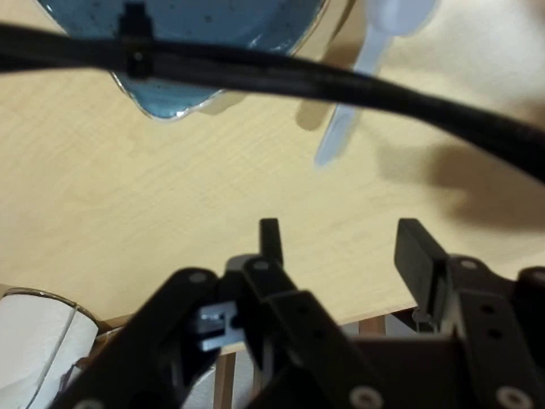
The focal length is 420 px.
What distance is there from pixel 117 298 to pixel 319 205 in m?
0.389

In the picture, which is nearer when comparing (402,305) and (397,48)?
(397,48)

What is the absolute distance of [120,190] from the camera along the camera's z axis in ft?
1.396

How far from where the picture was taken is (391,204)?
0.383 metres

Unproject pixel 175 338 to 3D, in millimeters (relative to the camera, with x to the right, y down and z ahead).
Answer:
(-23, 32, 98)

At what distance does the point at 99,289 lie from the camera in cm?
61.2

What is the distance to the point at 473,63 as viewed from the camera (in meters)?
0.271

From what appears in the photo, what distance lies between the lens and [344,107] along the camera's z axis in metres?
0.309

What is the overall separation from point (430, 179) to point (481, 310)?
0.274m

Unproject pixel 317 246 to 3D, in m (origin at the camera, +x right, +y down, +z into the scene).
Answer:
(0.048, 0.046, 0.451)

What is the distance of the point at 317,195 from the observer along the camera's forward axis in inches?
15.29

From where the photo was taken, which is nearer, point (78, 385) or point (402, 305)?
point (78, 385)

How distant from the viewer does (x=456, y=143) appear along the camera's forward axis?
0.322 meters

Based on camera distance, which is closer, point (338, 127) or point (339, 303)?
point (338, 127)

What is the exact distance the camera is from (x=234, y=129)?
34.1cm

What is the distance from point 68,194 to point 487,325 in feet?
1.456

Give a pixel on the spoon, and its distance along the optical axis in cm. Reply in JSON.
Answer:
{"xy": [338, 130], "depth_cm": 32.7}

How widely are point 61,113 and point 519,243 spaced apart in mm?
436
